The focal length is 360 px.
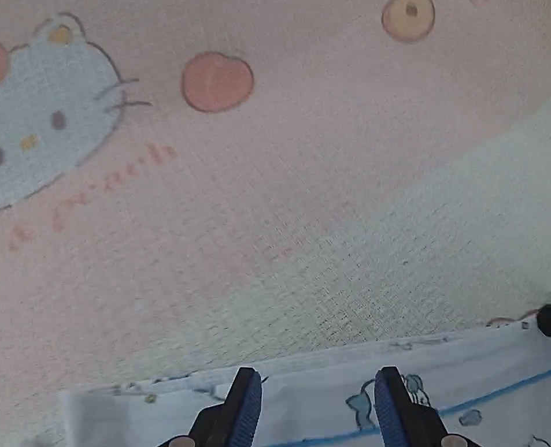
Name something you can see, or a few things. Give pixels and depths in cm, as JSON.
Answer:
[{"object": "folded white garment", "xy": [498, 423], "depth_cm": 12.6}]

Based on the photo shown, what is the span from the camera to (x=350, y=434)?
130 mm

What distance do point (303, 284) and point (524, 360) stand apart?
0.415 feet

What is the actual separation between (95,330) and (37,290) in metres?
0.06

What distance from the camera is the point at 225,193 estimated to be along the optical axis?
21.9 cm

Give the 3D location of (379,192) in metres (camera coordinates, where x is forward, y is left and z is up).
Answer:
(0.215, -0.064, 0.021)

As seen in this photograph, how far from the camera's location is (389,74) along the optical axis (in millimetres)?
282

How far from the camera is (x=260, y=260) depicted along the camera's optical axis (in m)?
0.19

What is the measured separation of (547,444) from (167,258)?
0.23 meters

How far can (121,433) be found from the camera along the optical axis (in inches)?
5.26

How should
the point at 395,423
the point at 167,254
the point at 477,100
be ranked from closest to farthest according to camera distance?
the point at 395,423, the point at 167,254, the point at 477,100

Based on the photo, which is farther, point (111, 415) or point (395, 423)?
point (111, 415)

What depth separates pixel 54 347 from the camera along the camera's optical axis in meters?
0.16

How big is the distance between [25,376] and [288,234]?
6.72 inches

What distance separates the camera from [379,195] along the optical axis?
0.21 metres

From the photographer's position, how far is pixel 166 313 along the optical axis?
0.556 ft

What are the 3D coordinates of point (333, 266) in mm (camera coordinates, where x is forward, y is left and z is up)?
(182, -30, -22)

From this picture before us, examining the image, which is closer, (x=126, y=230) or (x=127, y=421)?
(x=127, y=421)
